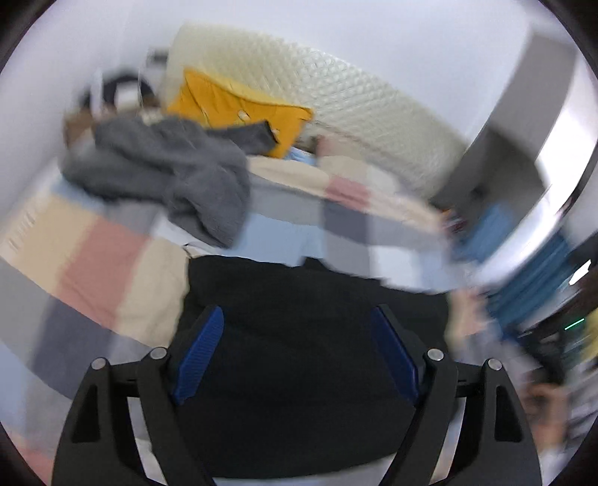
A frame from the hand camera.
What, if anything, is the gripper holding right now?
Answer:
The gripper's fingers are open over the black cloth, and nothing is clearly held between them.
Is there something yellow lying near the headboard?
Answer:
Yes, there is.
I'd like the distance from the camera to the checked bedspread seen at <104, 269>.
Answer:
About 32.9 centimetres
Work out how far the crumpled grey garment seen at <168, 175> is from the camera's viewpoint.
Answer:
About 49.4 centimetres
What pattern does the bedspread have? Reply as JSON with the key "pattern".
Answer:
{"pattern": "checked"}
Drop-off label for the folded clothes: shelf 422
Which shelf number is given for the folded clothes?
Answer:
Shelf 422
